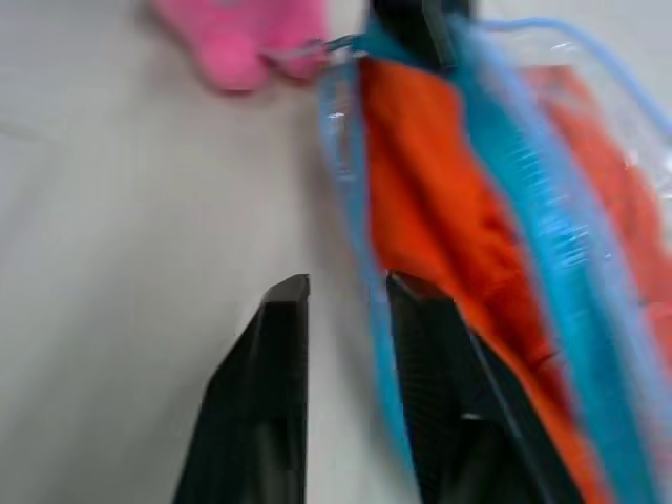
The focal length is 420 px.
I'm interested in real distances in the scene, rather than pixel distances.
The distance from the spot at pixel 517,378 to the spot at pixel 276,321 is 4.1 cm.
The camera depth at the spot at pixel 276,321 is 7.4 cm.
In the real scene, the spot at pixel 440,354 and the spot at pixel 278,214 are separated by 14.8 cm, point to point.
The spot at pixel 188,81 is farther from the camera than the spot at pixel 477,233 by 8.7 cm.
The real-world distance between the spot at pixel 477,233 and the spot at pixel 428,470 is approximately 9.6 cm.
In camera coordinates, the spot at pixel 440,354 has a depth of 6.6 cm.
In the comparison between the spot at pixel 278,214 and the spot at pixel 428,470, the closer to the camera is the spot at pixel 428,470.
By my estimate, the spot at pixel 517,378 is 6.5 cm from the camera.
